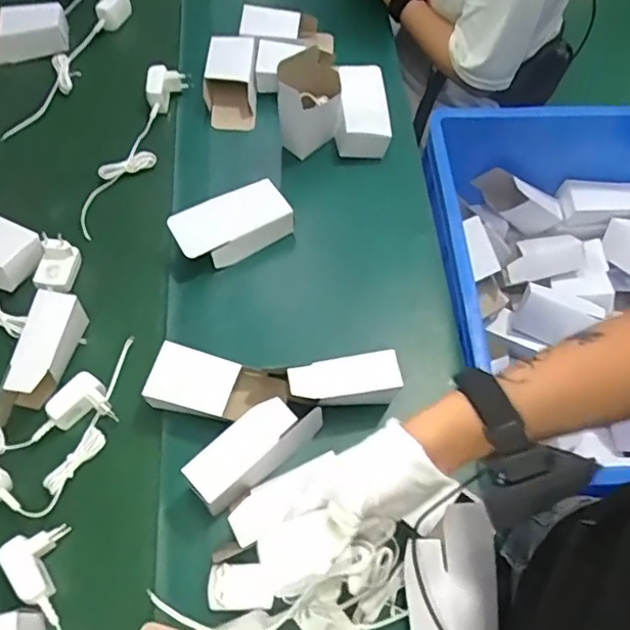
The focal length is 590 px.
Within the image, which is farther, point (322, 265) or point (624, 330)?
point (322, 265)

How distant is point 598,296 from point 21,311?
0.795 metres

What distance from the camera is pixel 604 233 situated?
96.5cm

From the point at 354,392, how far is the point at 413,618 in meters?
0.211

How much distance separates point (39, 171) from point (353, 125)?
456 millimetres

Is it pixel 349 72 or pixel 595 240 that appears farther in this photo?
pixel 595 240

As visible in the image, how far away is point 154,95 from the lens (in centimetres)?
85.6

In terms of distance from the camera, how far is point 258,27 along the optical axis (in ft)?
3.124

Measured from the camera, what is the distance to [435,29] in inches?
37.44

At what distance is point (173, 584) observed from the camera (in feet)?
1.891

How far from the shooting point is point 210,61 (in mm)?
861

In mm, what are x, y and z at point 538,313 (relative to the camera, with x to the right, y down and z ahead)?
(333, -2, 886)

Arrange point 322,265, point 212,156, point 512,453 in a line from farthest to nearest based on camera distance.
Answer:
1. point 322,265
2. point 212,156
3. point 512,453

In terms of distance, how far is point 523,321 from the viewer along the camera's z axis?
0.899m

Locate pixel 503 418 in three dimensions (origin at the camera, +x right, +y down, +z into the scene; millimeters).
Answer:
(125, 69, 393)

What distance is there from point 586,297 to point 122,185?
0.697 m

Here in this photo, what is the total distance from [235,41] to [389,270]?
0.414 meters

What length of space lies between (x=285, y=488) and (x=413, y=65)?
2.754 feet

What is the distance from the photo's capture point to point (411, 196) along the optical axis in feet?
2.835

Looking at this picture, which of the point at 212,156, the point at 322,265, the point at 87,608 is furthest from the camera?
the point at 322,265

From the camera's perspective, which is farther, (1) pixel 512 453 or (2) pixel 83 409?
(2) pixel 83 409

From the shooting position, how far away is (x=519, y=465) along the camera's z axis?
0.383 meters

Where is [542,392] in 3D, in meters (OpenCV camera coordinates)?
(0.152, 0.052, 0.398)
